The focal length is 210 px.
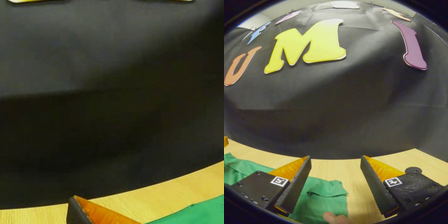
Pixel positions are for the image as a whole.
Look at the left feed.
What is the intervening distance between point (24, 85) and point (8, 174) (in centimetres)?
17.4

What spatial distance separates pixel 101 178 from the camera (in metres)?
0.38

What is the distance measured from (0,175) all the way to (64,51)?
257mm

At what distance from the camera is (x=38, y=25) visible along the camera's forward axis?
281mm

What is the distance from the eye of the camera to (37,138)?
31.1 centimetres

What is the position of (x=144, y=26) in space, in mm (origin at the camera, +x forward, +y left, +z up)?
(365, -82, 177)

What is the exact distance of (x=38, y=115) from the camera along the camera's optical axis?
300 millimetres

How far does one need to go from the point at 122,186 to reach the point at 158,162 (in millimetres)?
103

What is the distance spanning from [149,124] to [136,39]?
178 millimetres

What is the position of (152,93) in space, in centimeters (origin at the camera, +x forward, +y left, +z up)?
(38.3, -8.0, 3.9)

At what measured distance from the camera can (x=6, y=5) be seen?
258 mm

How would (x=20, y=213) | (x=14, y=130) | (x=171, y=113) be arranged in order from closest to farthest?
(x=20, y=213)
(x=14, y=130)
(x=171, y=113)

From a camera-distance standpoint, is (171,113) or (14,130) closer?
(14,130)

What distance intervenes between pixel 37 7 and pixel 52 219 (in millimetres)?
371

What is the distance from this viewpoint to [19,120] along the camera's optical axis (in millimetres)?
288

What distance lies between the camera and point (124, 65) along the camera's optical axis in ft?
1.14

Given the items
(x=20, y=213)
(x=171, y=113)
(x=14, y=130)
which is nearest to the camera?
(x=20, y=213)

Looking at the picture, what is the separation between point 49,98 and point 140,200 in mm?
244

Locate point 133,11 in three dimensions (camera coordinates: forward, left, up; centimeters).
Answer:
(35.6, -6.6, 21.1)

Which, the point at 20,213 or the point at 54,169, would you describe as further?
the point at 54,169

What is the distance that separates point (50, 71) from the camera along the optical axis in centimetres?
29.4

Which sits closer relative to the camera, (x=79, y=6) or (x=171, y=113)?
(x=79, y=6)

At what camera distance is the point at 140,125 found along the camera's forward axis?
0.40m
